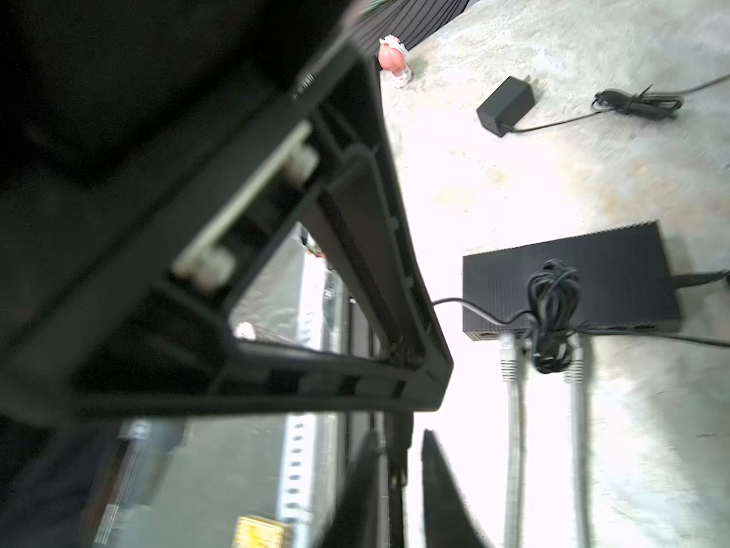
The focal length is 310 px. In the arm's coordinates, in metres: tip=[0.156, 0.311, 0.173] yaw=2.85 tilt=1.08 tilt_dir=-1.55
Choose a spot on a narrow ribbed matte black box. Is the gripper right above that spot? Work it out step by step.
Narrow ribbed matte black box: pixel (619, 259)
Where the gripper would land: (513, 453)
Offset right in the image: about 0.096 m
Offset up in the image: about 0.106 m
Image right, in the arm's axes = (cos(yaw), sin(yaw)) = (cos(2.85), sin(2.85)) = (-0.958, 0.287)
Image up, in the arm's axes = (-sin(yaw), cos(yaw)) = (-0.287, -0.958)
Move = offset right * image right + offset up * image up = 0.096 * (-0.958, 0.287) + 0.106 * (-0.287, -0.958) = (-0.122, -0.074) m
Target = tip + move = (0.156, 0.311) + (-0.122, -0.074) = (0.034, 0.237) m
Distance to move = sqrt((-0.122)^2 + (-0.074)^2) = 0.143 m
Lined up (within 0.02 m)? 0.143 >= 0.02, so no
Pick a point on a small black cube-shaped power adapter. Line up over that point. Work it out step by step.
Small black cube-shaped power adapter: pixel (509, 101)
Where the gripper would land: (513, 453)
Offset right in the image: about 0.058 m
Offset up in the image: about 0.299 m
Image right, in the arm's axes = (cos(yaw), sin(yaw)) = (cos(2.85), sin(2.85)) = (-0.958, 0.287)
Image up, in the arm's axes = (-sin(yaw), cos(yaw)) = (-0.287, -0.958)
Move = offset right * image right + offset up * image up = 0.058 * (-0.958, 0.287) + 0.299 * (-0.287, -0.958) = (-0.141, -0.270) m
Target = tip + move = (0.156, 0.311) + (-0.141, -0.270) = (0.015, 0.041) m
Distance to move = sqrt((-0.141)^2 + (-0.270)^2) = 0.305 m
Lined up to begin with (within 0.02 m)? 0.305 >= 0.02, so no
